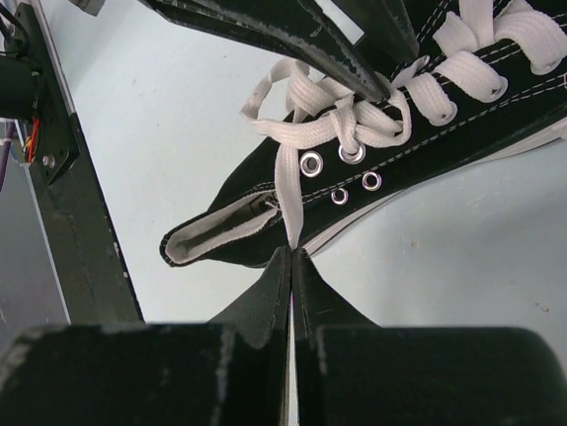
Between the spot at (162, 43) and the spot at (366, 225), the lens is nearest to the spot at (366, 225).
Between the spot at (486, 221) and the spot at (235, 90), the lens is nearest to the spot at (486, 221).
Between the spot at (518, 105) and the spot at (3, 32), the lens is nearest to the spot at (518, 105).
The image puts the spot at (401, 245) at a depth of 197 millimeters.
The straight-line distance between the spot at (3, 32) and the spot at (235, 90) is 351 millimeters.
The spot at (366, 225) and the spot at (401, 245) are 21 millimeters apart.
